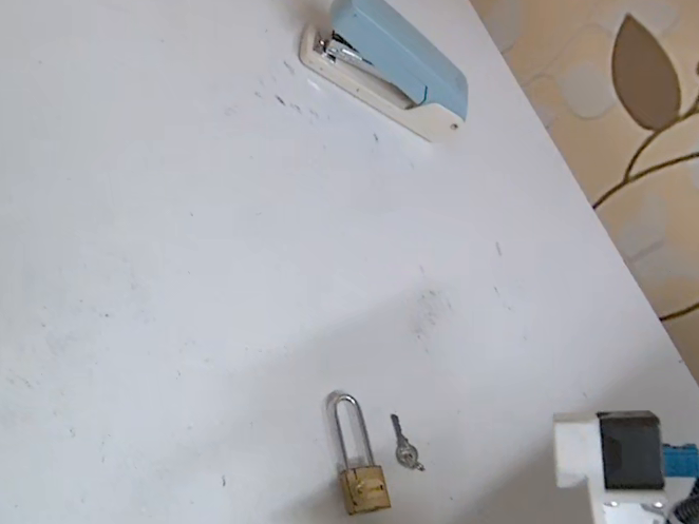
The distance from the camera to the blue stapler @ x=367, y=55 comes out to 22.4 inches.
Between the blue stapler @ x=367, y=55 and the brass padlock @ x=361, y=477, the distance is 12.6 inches.
